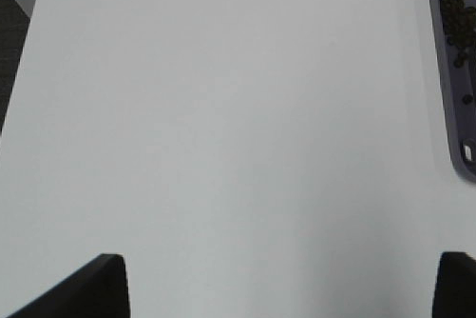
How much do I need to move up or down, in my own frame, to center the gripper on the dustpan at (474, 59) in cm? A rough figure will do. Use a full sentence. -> Seen from the wrist camera, the dustpan at (474, 59) sits off the gripper axis vertically, at 1 centimetre up.
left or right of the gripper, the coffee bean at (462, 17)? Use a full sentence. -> With the gripper as reference, the coffee bean at (462, 17) sits to the right.
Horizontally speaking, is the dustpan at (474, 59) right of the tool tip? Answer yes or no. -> yes
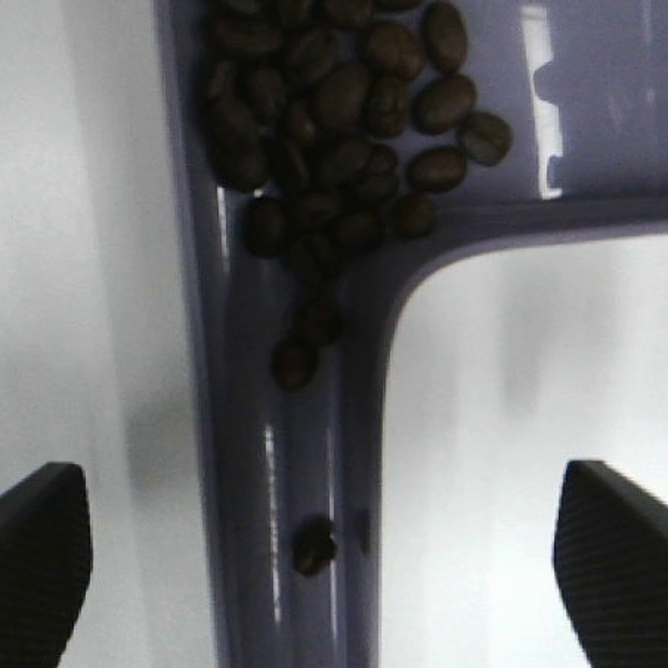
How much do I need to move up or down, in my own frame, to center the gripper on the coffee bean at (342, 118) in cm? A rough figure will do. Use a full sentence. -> Seen from the wrist camera, the coffee bean at (342, 118) sits off the gripper axis vertically, at 6 centimetres up.
